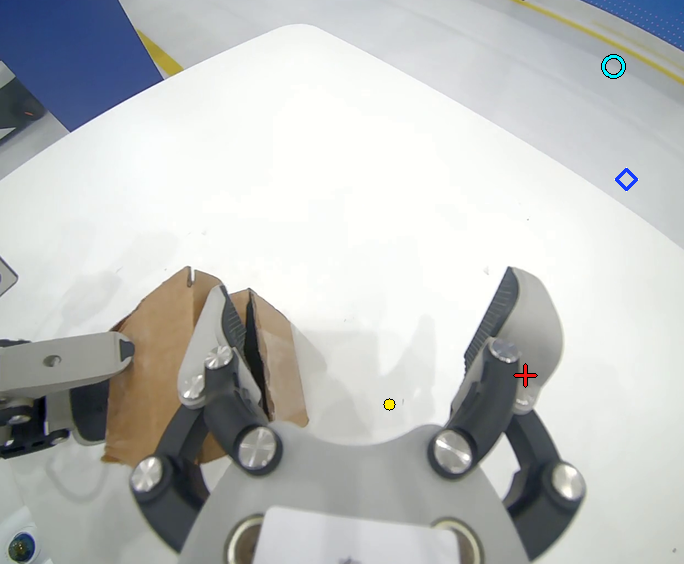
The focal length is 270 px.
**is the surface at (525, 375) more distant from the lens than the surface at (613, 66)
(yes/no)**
no

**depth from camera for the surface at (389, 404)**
~8.0 inches

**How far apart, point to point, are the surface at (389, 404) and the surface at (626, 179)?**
~65.0 inches

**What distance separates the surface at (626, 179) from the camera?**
~42.8 inches

